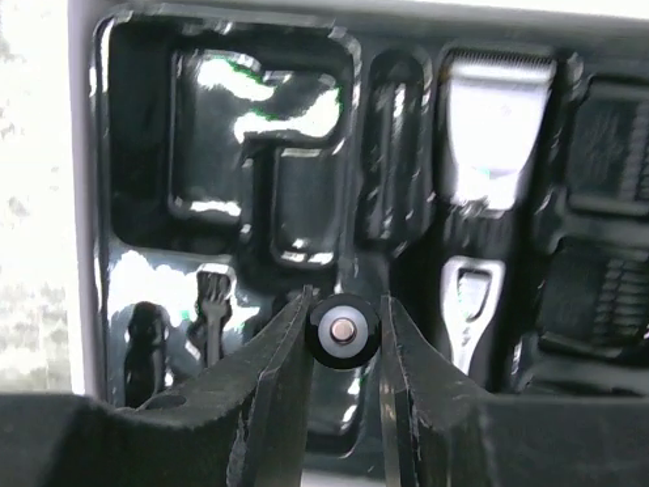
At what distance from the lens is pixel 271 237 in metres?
0.243

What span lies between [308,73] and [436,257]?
10.1 centimetres

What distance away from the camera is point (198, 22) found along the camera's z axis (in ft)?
0.668

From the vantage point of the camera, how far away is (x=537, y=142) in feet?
0.642

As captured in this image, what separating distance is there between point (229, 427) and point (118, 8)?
0.196 metres

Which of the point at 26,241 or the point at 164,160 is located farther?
the point at 26,241

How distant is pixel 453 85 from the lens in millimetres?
200

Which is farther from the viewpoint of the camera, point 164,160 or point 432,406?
point 164,160

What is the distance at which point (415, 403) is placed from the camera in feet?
0.242

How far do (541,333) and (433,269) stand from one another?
52 millimetres

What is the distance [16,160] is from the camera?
11.38 inches

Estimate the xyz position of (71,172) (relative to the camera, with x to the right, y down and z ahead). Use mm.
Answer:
(-102, -29, 215)

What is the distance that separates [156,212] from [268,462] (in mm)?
184

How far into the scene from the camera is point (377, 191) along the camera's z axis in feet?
0.678

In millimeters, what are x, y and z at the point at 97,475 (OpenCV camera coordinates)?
(-17, 18, 41)

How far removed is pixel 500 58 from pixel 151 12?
13.7 centimetres

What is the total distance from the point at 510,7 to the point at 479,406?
0.569ft

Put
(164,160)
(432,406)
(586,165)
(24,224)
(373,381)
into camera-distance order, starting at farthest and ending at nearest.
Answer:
(24,224)
(164,160)
(373,381)
(586,165)
(432,406)

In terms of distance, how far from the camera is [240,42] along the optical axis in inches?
8.84

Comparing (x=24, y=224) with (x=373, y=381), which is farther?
(x=24, y=224)

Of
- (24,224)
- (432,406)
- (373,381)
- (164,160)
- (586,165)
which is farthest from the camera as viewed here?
(24,224)

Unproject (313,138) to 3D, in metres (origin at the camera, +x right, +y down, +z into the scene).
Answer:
(-0.005, -0.049, 0.240)

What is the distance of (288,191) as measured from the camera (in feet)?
0.800
